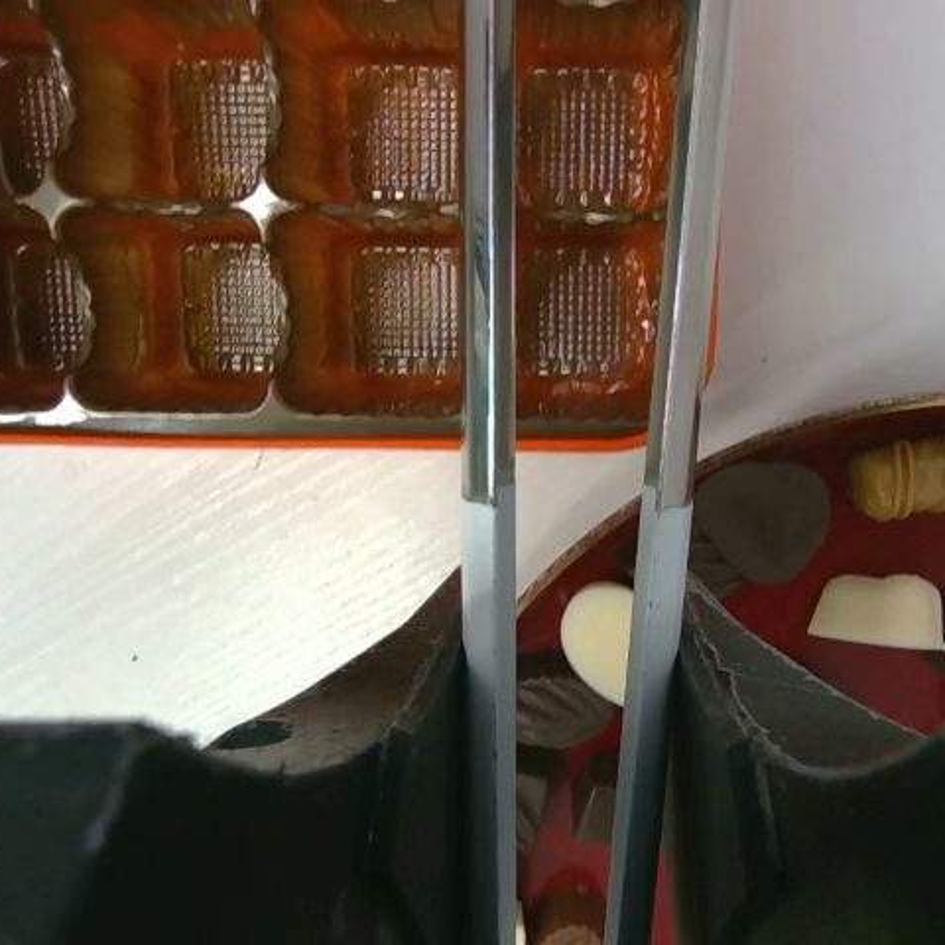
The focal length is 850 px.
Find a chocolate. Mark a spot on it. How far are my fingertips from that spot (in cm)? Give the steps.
Where the fingertips would meet: pixel (571, 571), depth ≈ 15.0 cm
Chocolate: pixel (760, 501), depth ≈ 21.4 cm
Forward = object depth - fingertip depth = 21.4 - 15.0 = 6.4 cm
Right of the fingertips ≈ 4.7 cm
Down from the fingertips ≈ -1.0 cm
Distance = √(forward² + right² + down²) = √(6.4² + 4.7² + (-1.0)²) = 8.0 cm
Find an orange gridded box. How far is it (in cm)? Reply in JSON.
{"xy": [113, 195], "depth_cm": 18.2}
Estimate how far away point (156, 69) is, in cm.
19.0
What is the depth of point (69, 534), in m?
0.23
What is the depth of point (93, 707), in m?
0.24
